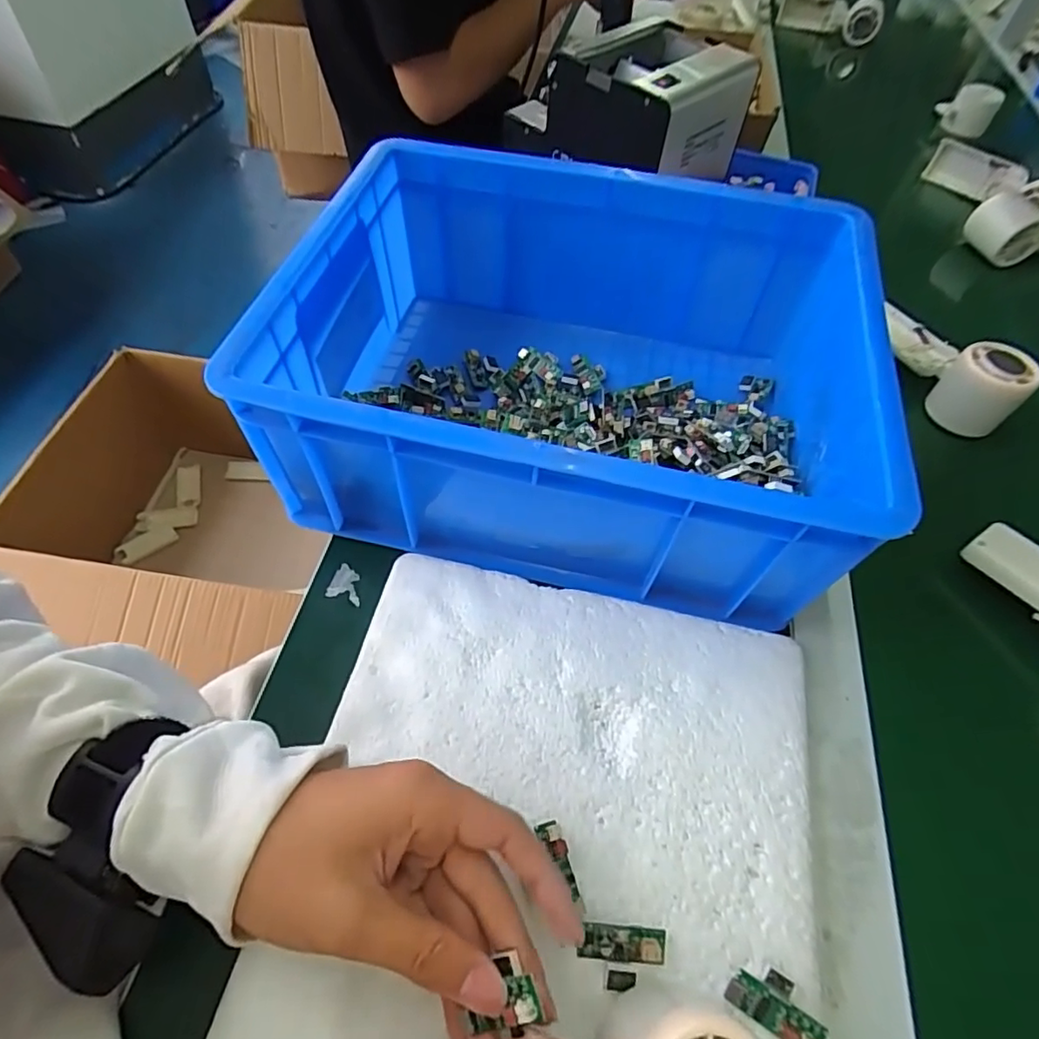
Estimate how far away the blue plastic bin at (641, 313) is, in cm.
37.5
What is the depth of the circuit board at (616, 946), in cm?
25.6
